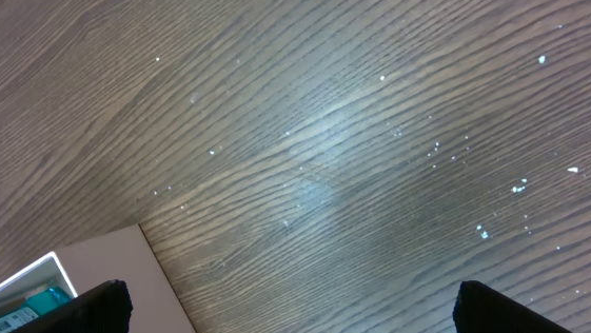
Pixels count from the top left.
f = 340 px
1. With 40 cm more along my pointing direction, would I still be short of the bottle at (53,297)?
no
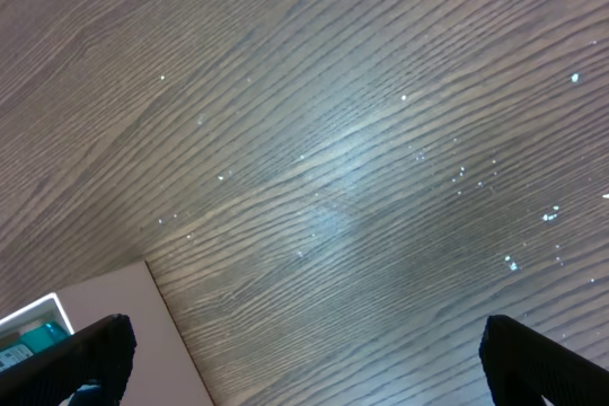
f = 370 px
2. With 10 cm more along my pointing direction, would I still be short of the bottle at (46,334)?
yes
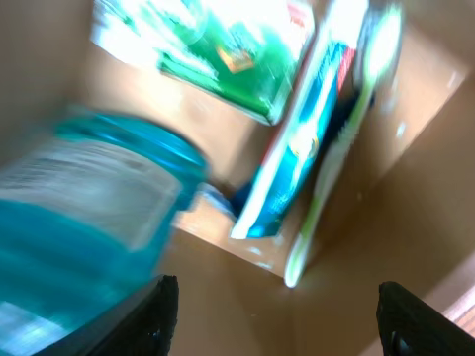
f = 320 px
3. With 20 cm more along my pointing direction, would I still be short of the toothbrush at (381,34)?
no
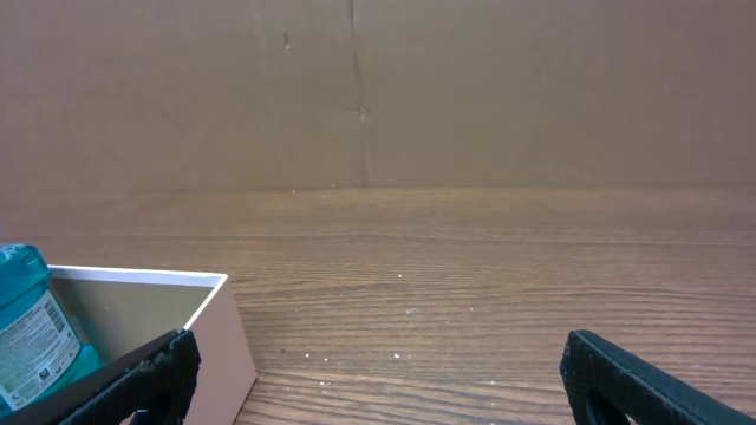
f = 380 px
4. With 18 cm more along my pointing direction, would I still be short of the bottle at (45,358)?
no
